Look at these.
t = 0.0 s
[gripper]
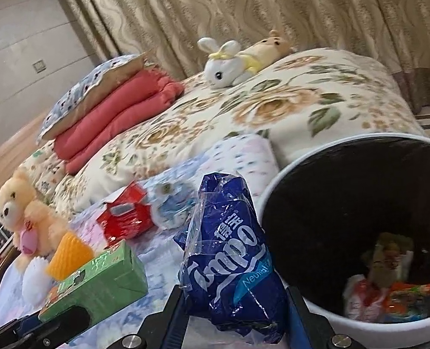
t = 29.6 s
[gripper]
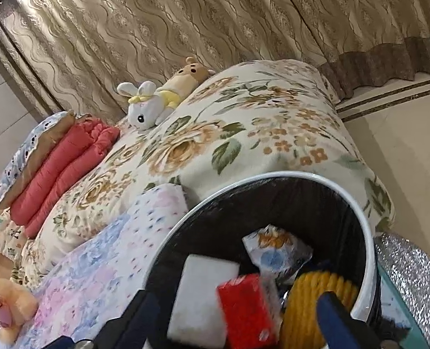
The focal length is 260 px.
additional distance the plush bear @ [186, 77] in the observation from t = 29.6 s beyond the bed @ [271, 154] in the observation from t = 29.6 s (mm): 510
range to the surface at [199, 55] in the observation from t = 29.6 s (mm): 1401
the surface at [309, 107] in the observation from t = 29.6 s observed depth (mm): 551
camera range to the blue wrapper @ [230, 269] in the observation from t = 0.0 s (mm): 104
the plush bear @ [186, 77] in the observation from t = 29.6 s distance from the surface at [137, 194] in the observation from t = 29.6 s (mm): 550
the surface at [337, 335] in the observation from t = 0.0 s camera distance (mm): 68
